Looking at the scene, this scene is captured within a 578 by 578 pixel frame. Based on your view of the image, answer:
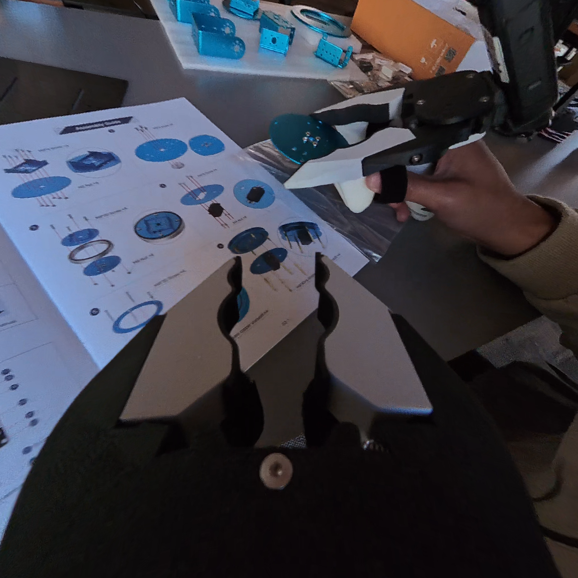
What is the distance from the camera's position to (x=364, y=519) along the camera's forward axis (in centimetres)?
4.5

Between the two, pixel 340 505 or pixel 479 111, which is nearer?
pixel 340 505

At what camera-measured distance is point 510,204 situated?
228 mm

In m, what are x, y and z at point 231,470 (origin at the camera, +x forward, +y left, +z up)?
(0.050, 0.011, -0.033)

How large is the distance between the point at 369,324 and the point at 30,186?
0.860 feet

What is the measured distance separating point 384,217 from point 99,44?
0.406m

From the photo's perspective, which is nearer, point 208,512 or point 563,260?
point 208,512

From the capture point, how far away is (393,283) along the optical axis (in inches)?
9.63

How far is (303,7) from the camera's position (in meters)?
0.507

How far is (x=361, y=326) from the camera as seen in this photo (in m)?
0.089

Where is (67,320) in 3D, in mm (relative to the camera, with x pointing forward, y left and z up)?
(159, 133, -19)

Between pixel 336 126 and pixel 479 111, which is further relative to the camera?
pixel 336 126

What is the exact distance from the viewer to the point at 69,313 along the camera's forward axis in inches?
6.35

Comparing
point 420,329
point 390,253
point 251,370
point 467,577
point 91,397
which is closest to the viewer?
point 467,577

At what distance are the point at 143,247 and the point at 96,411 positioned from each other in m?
0.160

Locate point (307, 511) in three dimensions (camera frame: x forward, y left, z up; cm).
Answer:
(4.6, -0.3, -3.7)

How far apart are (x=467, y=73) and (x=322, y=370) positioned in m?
0.266

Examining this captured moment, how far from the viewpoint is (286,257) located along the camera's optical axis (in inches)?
8.98

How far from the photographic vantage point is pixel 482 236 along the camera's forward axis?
247 mm

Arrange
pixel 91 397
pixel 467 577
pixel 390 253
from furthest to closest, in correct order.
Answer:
1. pixel 390 253
2. pixel 91 397
3. pixel 467 577

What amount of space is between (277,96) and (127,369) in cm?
40.6

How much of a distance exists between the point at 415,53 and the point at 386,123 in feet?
1.343

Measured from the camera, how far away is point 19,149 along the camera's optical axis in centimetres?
21.0
